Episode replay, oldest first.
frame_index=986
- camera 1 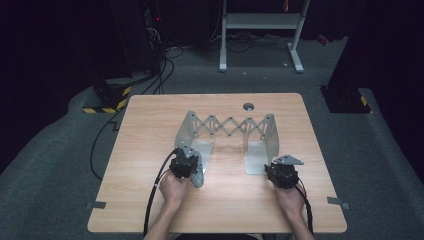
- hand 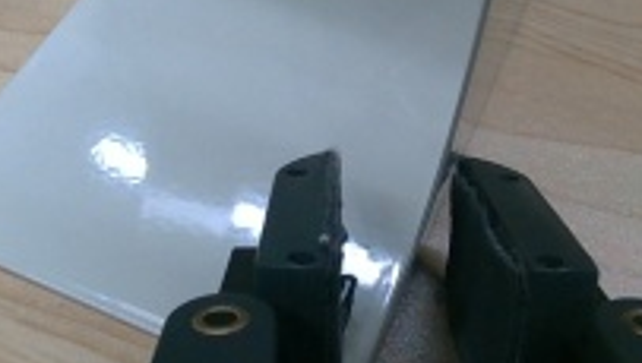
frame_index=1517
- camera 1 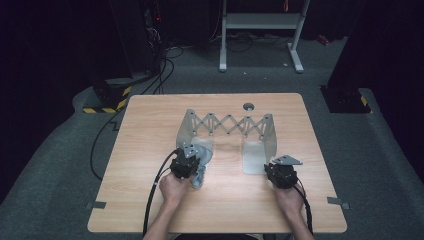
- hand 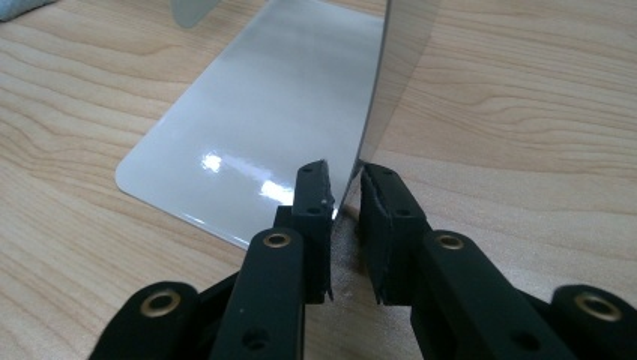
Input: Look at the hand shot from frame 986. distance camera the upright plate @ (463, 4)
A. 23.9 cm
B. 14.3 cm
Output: B. 14.3 cm
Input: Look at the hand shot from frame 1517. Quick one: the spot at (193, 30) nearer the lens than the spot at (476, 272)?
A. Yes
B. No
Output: B. No
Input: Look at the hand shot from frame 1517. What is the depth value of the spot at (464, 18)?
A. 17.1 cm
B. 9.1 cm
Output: A. 17.1 cm
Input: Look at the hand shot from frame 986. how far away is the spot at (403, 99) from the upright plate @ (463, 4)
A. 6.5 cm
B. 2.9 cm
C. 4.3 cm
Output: B. 2.9 cm
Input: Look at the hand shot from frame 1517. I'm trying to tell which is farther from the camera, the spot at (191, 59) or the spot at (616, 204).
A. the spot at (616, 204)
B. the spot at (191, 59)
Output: B. the spot at (191, 59)
